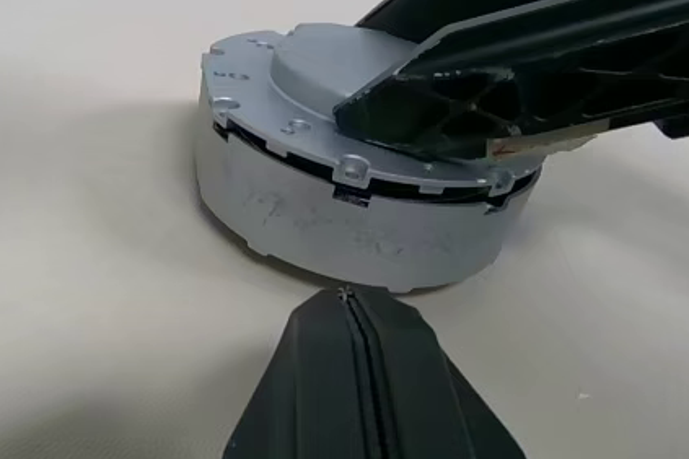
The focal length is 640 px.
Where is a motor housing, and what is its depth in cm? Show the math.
Pixel: (342, 231)
Opposite edges: (197, 119), (530, 193)
Span in pixels = sqrt((530 - 197)**2 + (193 - 119)**2) = 341 px
Real span ~ 8.1 cm
Distance = focal length * real span / span in pixels = 640 * 8.1 / 341 = 15.2 cm
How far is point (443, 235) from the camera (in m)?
0.142
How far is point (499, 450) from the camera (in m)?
0.064
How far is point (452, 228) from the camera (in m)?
0.141
